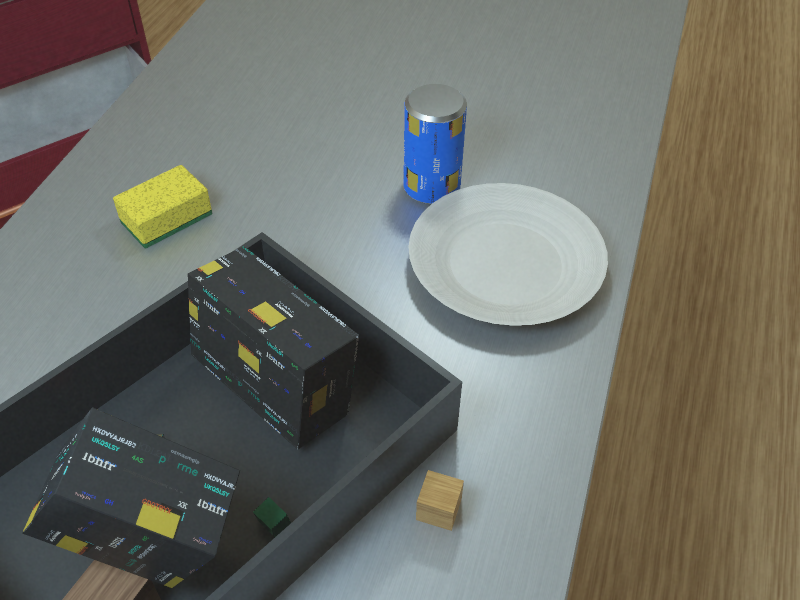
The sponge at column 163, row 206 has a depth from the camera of 93.6 centimetres.
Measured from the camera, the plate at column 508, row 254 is 94.1 centimetres away.
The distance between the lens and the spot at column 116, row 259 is 93.7 centimetres.
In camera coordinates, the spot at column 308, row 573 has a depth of 70.8 centimetres.
